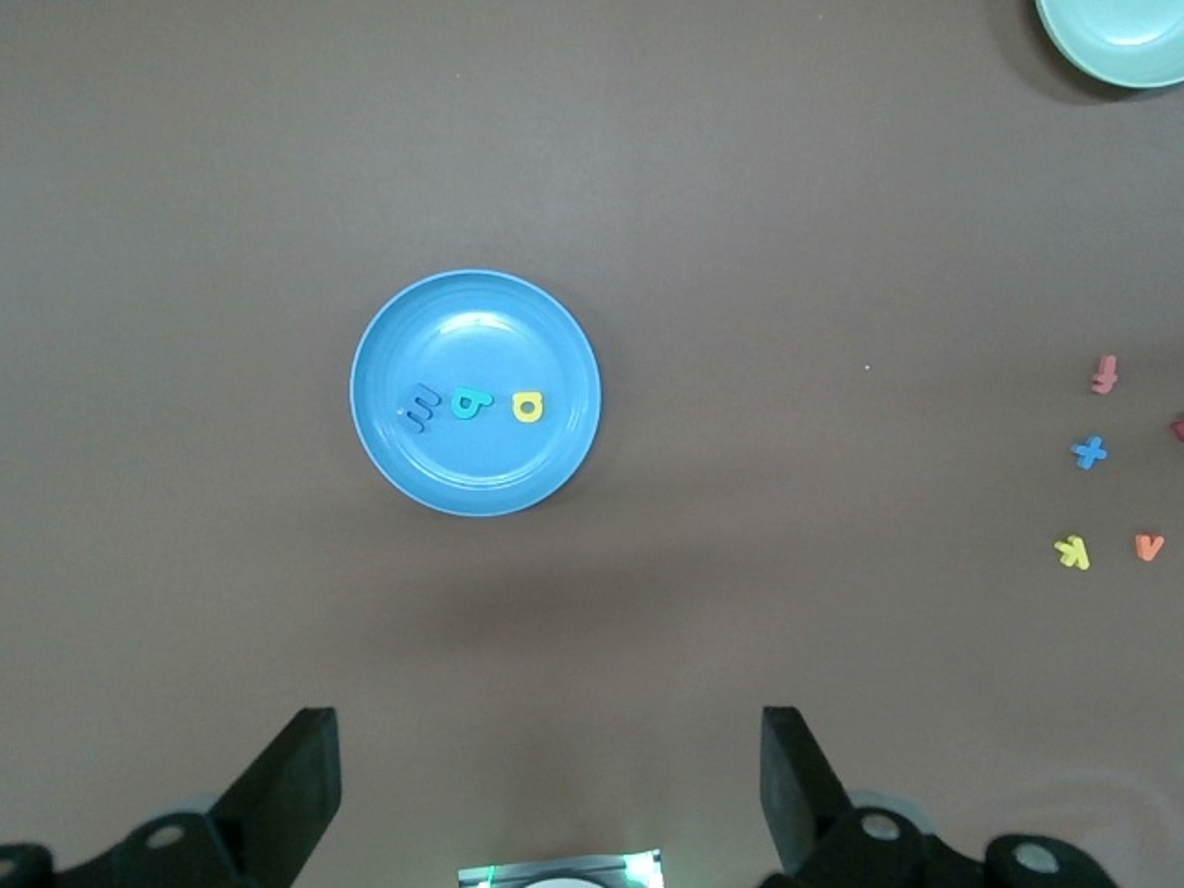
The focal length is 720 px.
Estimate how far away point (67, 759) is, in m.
0.632
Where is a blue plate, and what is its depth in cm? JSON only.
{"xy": [474, 380], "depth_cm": 58.8}
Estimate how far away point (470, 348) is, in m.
0.583
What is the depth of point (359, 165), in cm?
55.6
